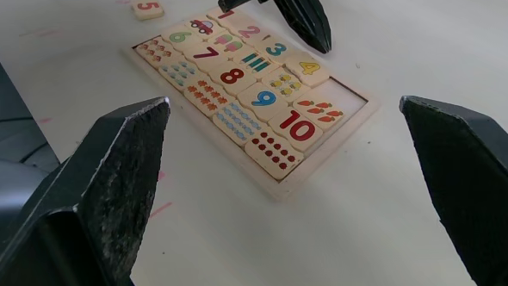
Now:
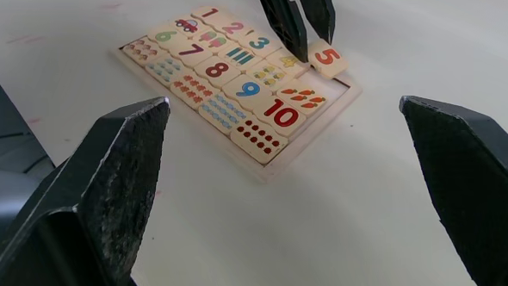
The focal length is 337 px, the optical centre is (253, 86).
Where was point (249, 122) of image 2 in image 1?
[264, 134]
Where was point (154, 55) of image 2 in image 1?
[168, 57]
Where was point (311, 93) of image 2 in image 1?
[328, 106]
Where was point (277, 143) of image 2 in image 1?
[293, 158]
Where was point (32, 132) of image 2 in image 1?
[41, 132]
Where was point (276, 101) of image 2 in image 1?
[292, 112]
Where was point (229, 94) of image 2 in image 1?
[244, 103]
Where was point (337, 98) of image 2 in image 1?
[354, 113]
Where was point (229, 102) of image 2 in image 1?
[244, 112]
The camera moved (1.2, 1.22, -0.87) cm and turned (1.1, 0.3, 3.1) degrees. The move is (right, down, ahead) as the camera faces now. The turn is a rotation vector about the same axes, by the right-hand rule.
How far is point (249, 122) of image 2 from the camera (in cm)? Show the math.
In image 1: (264, 134)
Lens distortion: small
Without the rotation = (264, 134) rotated by (-1.1, -0.3, -3.1) degrees = (265, 140)
Shift in y = 140 - 122 = 18 px
Pixels from centre = 140 - 86 = 54 px
Depth = (focal length · move down - pixels from centre · move ahead) / shift = (337 · 1.22 - 54 · (-0.87)) / 18 = (411.14 - (-46.98)) / 18 = 458.12 / 18 = 25.5 cm
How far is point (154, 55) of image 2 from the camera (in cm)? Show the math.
In image 1: (168, 57)
Lens distortion: small
Without the rotation = (168, 57) rotated by (-1.1, -0.3, -3.1) degrees = (165, 68)
Shift in y = 68 - 55 = 13 px
Pixels from centre = 68 - 86 = -18 px
Depth = (focal length · move down - pixels from centre · move ahead) / shift = (337 · 1.22 - (-18) · (-0.87)) / 13 = (411.14 - 15.66) / 13 = 395.48 / 13 = 30.4 cm
